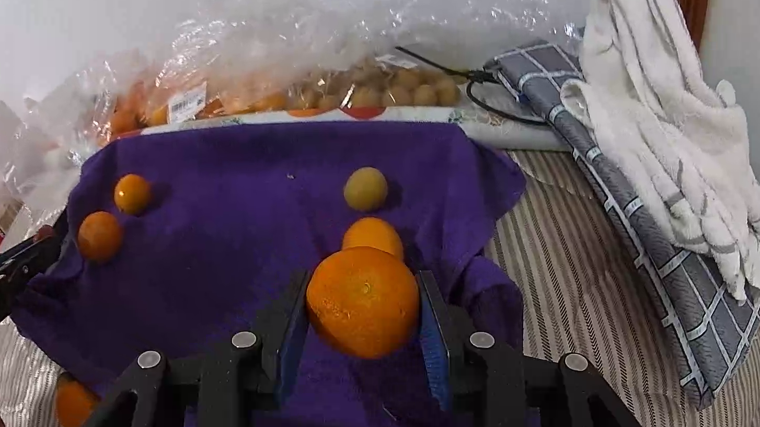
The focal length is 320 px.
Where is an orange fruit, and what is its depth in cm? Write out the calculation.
Pixel: (369, 231)
Endpoints: (346, 231), (401, 241)
Apparent size = √((401 - 346)² + (241 - 231)²) = 56 px
Real size ≈ 2.8 cm
Distance from the camera = focal length × real size / apparent size = 320 × 2.8 / 56 = 16.0 cm
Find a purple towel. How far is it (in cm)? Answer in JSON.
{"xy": [250, 205], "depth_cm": 21.5}
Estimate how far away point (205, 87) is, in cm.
29.2
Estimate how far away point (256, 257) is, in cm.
18.4
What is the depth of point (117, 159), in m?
0.24
